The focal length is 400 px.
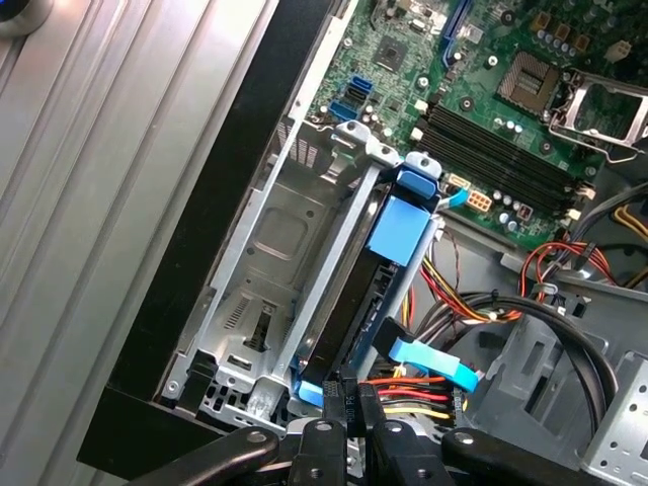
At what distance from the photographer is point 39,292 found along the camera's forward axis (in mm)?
328

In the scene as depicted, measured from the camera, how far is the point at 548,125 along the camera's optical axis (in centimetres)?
32.8

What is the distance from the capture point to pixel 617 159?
0.31 metres

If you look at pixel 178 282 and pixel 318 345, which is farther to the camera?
pixel 318 345

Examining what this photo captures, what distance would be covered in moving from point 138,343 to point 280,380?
0.07 metres

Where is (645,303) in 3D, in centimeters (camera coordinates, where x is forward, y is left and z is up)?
(24.0, -19.4, -3.3)

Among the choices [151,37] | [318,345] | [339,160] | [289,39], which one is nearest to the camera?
[289,39]

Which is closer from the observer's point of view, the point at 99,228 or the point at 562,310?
the point at 562,310

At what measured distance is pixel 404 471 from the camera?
0.09m

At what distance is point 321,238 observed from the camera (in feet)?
1.10

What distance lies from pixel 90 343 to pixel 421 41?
37.0cm

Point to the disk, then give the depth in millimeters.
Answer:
(354, 305), 188 millimeters

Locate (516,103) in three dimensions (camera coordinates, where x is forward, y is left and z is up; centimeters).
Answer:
(32.6, -15.8, 11.8)

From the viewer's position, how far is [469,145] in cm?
32.3

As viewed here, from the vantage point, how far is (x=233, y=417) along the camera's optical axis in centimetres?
17.2

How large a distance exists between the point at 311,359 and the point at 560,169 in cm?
27.1

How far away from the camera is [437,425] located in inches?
6.70

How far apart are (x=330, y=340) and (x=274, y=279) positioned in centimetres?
15.6
